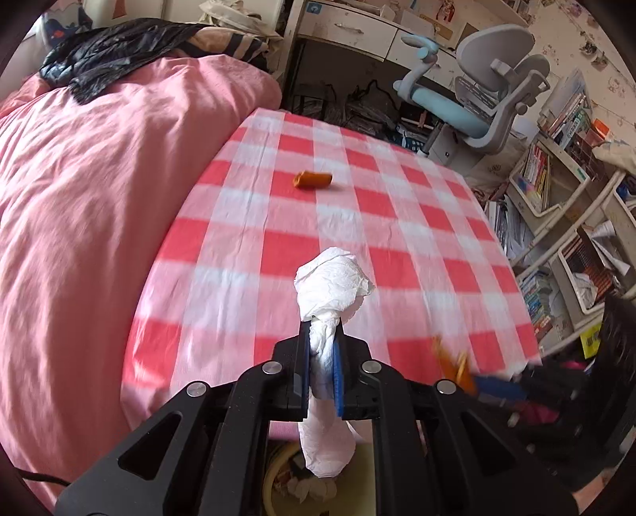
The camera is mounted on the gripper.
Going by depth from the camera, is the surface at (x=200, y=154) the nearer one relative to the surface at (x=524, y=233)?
Yes.

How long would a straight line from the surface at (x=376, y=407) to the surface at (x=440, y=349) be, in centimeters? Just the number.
18.1

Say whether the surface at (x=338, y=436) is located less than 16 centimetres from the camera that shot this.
Yes.

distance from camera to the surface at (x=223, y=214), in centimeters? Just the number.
23.2

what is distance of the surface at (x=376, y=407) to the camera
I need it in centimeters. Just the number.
6.4

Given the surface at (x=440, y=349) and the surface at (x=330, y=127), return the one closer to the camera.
surface at (x=440, y=349)

